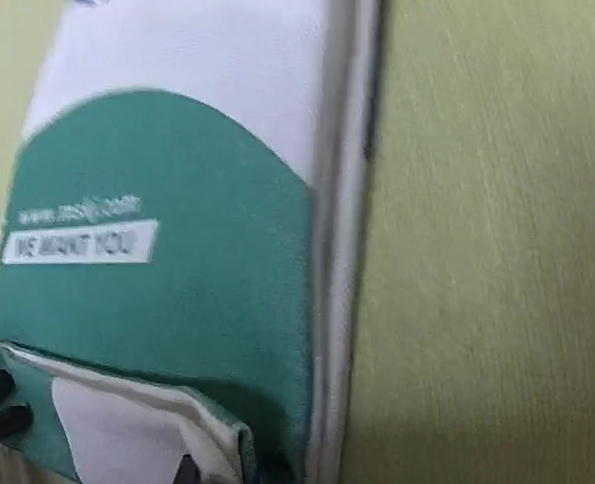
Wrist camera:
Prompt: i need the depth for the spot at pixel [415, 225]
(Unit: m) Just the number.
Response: 0.195

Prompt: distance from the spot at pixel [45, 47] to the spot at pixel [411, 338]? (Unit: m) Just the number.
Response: 0.300

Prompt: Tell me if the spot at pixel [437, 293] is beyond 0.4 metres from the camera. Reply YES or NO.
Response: NO

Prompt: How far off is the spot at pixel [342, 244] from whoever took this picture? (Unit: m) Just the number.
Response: 0.198

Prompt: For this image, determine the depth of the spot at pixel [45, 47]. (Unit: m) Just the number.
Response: 0.364

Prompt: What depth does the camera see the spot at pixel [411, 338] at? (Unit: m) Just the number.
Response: 0.186

